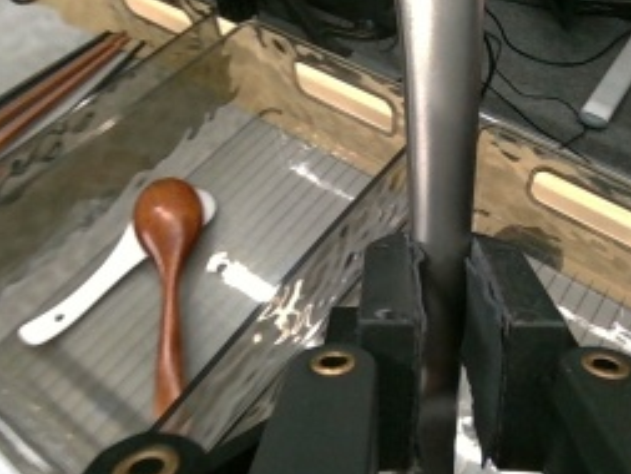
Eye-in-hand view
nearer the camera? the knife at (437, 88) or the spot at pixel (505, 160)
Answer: the knife at (437, 88)
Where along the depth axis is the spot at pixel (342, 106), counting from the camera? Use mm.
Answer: 363 mm
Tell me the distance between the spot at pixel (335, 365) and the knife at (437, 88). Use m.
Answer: 0.043 m
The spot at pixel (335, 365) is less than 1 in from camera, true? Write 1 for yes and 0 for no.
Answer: 0
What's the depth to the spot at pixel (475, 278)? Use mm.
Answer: 85 mm
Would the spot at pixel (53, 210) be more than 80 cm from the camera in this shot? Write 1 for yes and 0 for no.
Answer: 0
